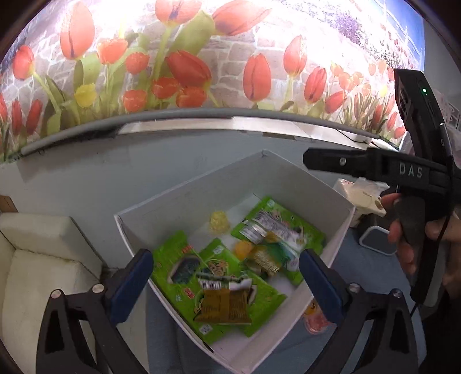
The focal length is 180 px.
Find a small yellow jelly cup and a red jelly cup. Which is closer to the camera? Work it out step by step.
Small yellow jelly cup: pixel (219, 221), depth ≈ 31.2 cm
Red jelly cup: pixel (315, 319), depth ≈ 19.1 cm
Compare the depths: 19.1 < 31.2
Answer: red jelly cup
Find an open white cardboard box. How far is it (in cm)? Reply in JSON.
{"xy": [199, 198], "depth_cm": 26.6}
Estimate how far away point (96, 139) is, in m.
0.312
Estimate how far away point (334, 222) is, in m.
0.276
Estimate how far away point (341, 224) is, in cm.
26.3
